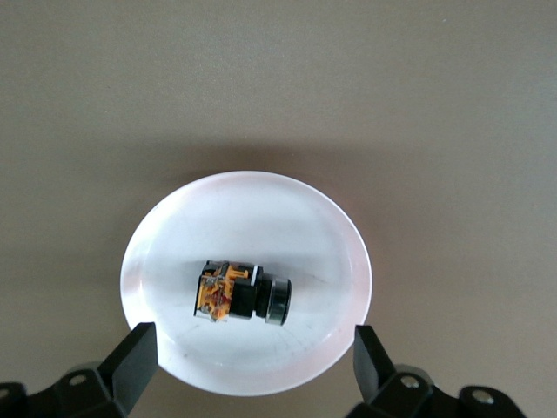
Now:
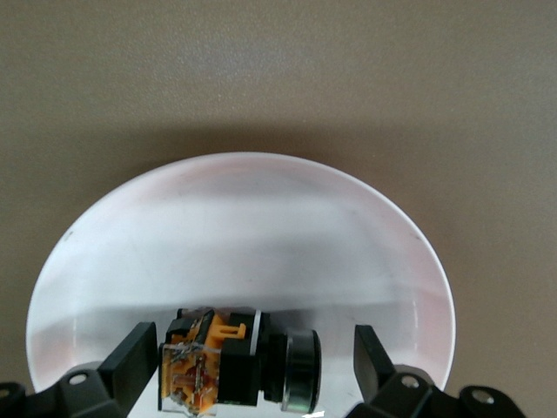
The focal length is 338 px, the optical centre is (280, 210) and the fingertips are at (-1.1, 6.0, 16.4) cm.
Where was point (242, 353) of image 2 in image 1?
[246, 283]
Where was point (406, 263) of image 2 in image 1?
[346, 243]
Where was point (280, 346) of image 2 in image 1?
[268, 285]
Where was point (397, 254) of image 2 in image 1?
[341, 237]
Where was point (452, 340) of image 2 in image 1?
[370, 290]
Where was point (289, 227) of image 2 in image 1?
[279, 216]
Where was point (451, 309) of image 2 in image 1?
[369, 272]
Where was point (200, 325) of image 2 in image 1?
[221, 268]
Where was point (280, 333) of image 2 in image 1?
[268, 279]
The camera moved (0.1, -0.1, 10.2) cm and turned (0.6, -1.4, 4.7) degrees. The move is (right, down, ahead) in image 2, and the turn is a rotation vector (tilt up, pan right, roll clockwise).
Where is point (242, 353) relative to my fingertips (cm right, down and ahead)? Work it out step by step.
In image 1: (246, 283)
Lens distortion: small
Without the rotation = (246, 283) rotated by (-0.6, 1.4, -4.7) degrees = (260, 289)
Disparity in y = 289 - 353 = -64 px
Pixels from centre = 289 - 210 = 79 px
Depth = (focal length · move down - pixels from centre · move ahead) / disparity = (338 · (-0.1) - 79 · 10.2) / (-64) = (-33.8 - 805.8) / (-64) = -839.6 / (-64) = 13.1 cm
Right of the camera = (x - centre x) · depth / focal length = (242 - 280) · 13.1 / 338 = -1.5 cm
Down from the camera = (y - centre y) · depth / focal length = (353 - 210) · 13.1 / 338 = 5.5 cm
From the fingertips = (right, down, depth) - fingertips = (-1.5, 5.5, 13.1) - (-1.1, 6.0, 16.4) = (-0.4, -0.5, -3.3) cm
Between the fingers? maybe
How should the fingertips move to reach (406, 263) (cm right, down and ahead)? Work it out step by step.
In image 1: (346, 243)
Lens distortion: small
Without the rotation = (346, 243) rotated by (-0.6, 1.4, -4.7) degrees = (357, 241)
Disparity in x = 357 - 406 = -49 px
Pixels from centre = 357 - 280 = 77 px
Depth = (focal length · move right - pixels from centre · move ahead) / disparity = (338 · 0.1 - 77 · 10.2) / (-49) = (33.8 - 785.4) / (-49) = -751.6 / (-49) = 15.3 cm
Right of the camera = (x - centre x) · depth / focal length = (406 - 280) · 15.3 / 338 = 5.7 cm
Down from the camera = (y - centre y) · depth / focal length = (263 - 210) · 15.3 / 338 = 2.4 cm
From the fingertips = (right, down, depth) - fingertips = (5.7, 2.4, 15.3) - (-1.1, 6.0, 16.4) = (6.8, -3.6, -1.1) cm
Between the fingers? no
